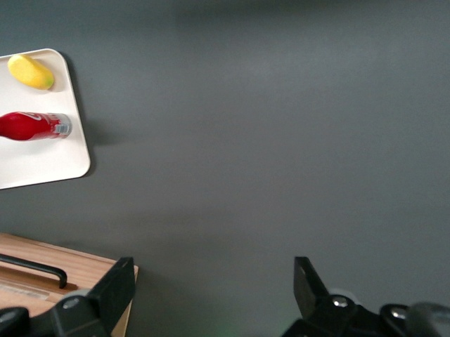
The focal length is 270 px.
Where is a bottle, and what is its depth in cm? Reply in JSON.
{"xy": [17, 126], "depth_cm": 44.9}
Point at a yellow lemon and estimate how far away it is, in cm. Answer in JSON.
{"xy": [29, 71], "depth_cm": 51.9}
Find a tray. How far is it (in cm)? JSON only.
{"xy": [43, 161], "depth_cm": 59.1}
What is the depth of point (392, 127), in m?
0.56
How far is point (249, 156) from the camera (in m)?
0.58
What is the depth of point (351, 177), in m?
0.58
